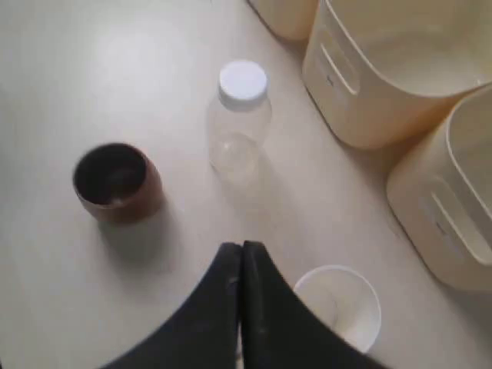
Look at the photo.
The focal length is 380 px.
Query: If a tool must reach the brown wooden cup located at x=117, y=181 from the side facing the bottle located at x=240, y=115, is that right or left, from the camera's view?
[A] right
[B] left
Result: A
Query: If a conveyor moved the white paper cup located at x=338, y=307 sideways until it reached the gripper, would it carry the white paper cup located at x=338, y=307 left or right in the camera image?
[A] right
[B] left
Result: B
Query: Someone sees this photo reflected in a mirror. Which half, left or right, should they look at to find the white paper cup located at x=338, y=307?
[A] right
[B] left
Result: B
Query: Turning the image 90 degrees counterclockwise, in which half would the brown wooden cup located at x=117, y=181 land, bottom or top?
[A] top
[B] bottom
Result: B
